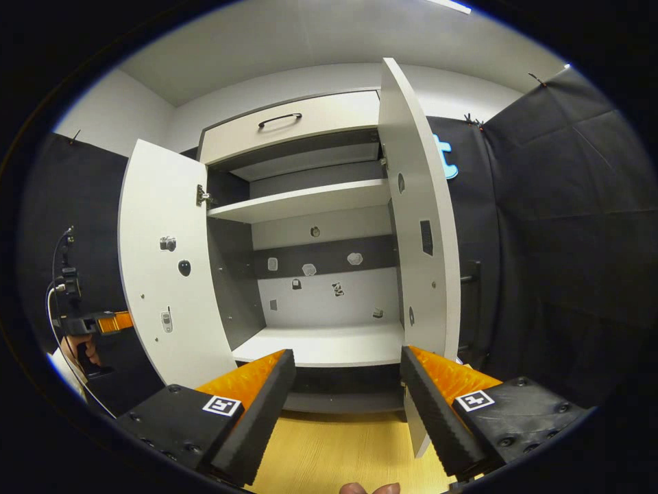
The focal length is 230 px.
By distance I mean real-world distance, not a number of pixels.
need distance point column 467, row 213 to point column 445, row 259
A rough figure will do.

About 0.73 m.

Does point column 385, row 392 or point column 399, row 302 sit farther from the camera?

That would be point column 399, row 302.

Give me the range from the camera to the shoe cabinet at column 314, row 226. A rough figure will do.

Estimated at 0.64 m.

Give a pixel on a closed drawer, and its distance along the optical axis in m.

column 290, row 132, 0.38 m

